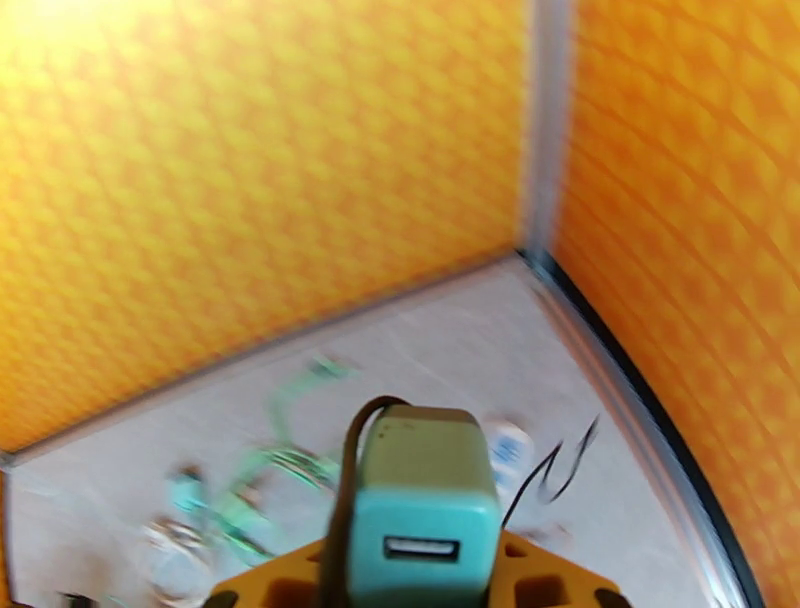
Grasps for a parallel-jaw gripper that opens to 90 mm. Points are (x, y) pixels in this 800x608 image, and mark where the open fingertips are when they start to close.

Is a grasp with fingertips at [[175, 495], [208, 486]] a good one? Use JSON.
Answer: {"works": true}

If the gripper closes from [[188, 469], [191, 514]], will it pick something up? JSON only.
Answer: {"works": true}

